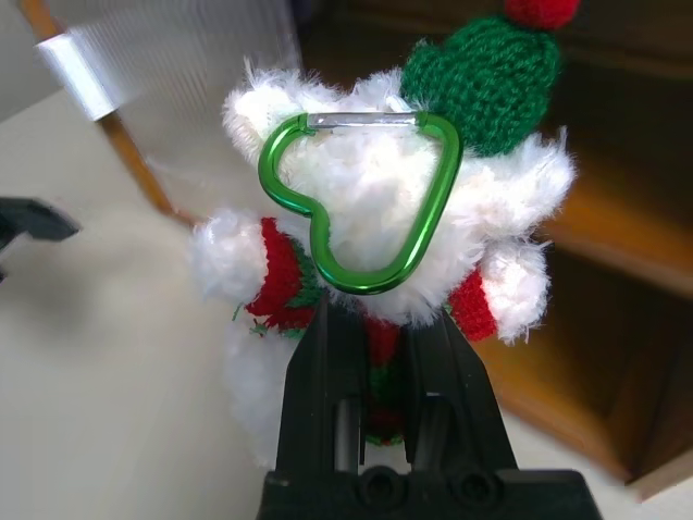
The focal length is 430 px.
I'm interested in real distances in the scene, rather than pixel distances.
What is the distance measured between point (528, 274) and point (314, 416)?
0.192ft

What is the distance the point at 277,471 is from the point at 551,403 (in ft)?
0.887

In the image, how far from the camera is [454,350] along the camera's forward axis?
7.8 centimetres

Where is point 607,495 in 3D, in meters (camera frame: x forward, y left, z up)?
(0.261, -0.158, -0.143)

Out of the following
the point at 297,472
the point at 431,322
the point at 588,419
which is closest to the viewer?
the point at 297,472

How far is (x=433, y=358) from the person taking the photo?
76mm

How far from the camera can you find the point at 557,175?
0.084 metres

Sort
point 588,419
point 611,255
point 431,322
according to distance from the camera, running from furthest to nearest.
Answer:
point 588,419 > point 611,255 > point 431,322

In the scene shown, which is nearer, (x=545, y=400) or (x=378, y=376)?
(x=378, y=376)

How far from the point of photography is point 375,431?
8.6 centimetres

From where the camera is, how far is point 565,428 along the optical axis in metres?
0.271

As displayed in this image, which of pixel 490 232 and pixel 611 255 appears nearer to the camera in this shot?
pixel 490 232

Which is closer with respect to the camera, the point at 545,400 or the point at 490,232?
the point at 490,232

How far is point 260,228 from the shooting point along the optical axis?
0.100m

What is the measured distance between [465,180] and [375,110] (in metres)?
0.023

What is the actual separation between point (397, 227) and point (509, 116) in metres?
0.034

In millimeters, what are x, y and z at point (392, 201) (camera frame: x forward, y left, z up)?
(78, -8, 11)

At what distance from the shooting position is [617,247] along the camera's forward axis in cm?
15.5

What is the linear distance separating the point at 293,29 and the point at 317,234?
0.125 metres

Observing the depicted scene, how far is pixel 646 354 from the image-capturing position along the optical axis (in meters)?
0.291

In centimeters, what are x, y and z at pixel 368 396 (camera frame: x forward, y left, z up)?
(7.5, -0.4, -2.4)

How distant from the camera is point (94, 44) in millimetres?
280
